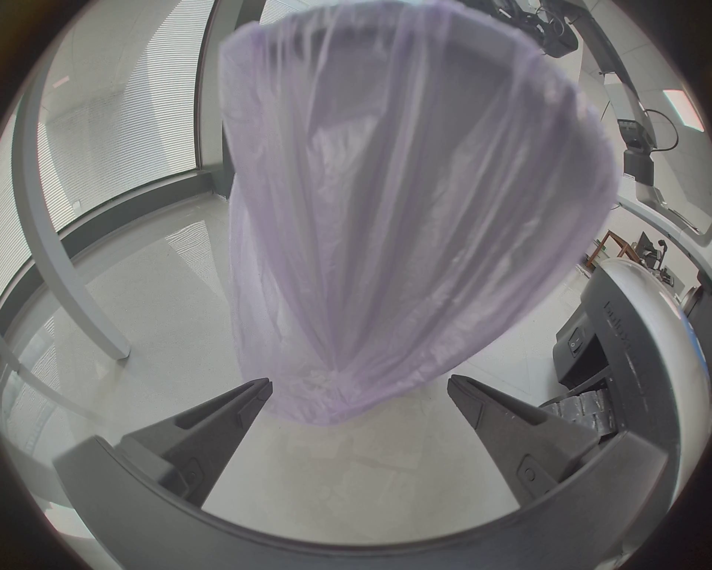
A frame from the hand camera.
the spot at (246, 373) depth: 180 millimeters
